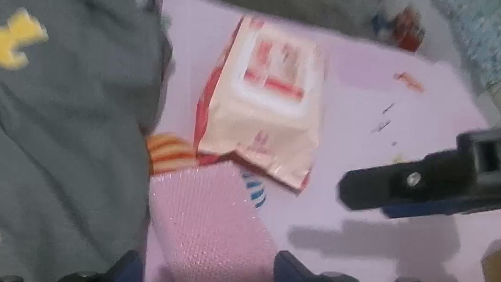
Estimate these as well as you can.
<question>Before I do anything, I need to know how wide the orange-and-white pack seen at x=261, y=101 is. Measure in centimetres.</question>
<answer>Around 10.7 cm.</answer>
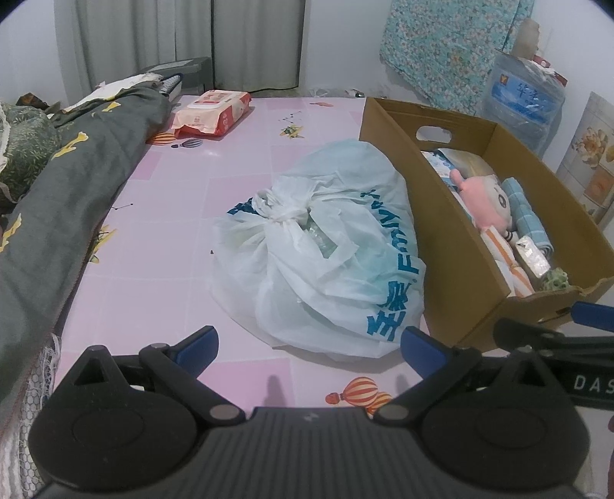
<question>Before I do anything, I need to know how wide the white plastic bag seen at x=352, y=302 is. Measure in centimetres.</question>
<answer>Around 18.3 cm.</answer>
